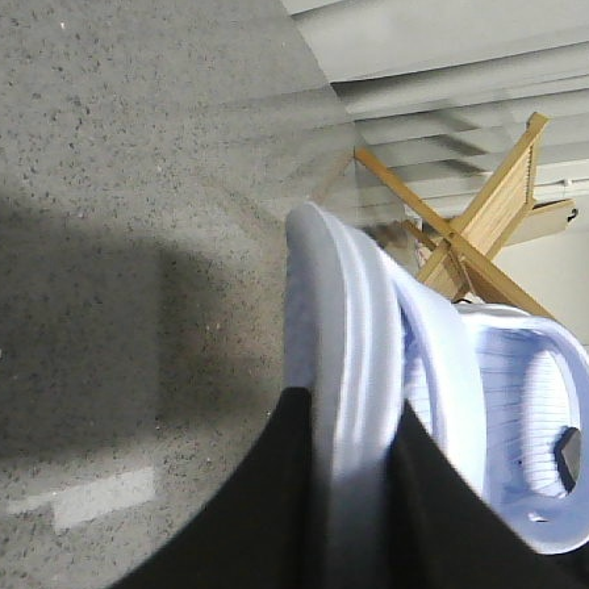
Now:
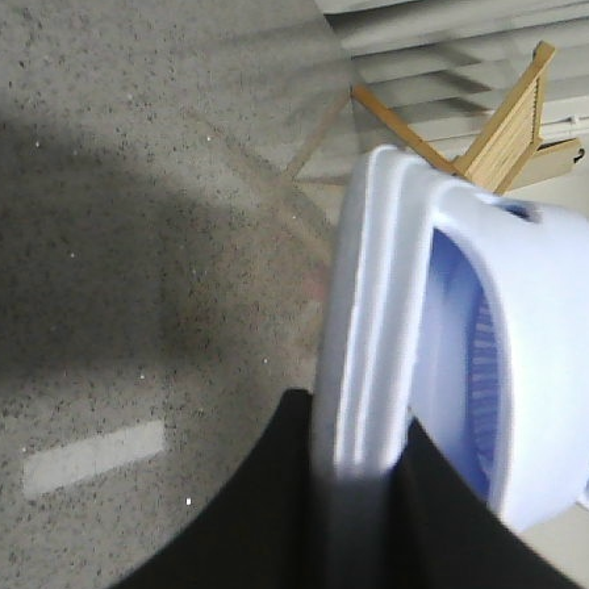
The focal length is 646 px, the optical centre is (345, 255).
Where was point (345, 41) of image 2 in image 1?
[349, 107]
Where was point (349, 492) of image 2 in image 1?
moved
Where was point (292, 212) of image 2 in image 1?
hidden
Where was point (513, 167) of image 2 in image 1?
[508, 226]
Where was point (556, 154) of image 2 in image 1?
[550, 213]
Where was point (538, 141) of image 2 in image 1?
[532, 201]
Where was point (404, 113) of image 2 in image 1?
[403, 173]
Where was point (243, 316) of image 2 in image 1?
[249, 369]
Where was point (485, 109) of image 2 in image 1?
[482, 171]
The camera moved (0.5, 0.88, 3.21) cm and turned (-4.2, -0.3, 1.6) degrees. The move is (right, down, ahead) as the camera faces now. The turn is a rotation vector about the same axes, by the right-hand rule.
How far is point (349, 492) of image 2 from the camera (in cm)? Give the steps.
In image 1: it moved, so can't triangulate
Estimated depth ≈ 9.0 cm
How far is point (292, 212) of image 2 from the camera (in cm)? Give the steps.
In image 1: hidden, so can't triangulate
Estimated depth ≈ 60.3 cm
